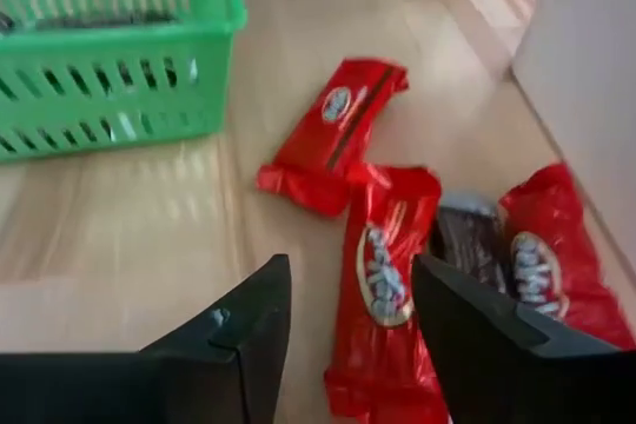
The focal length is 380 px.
1. What forward advance puts the fingertips level with the red-wrapped candy bar at (323, 148) (metres)? No need to be exact. Return JSON.
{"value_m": 0.05}
2. How far should the hand move laterally to line up with the red-wrapped candy bar at (323, 148) (metres)? No need to be exact. Return JSON. Use signs: + is right.
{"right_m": -0.01}
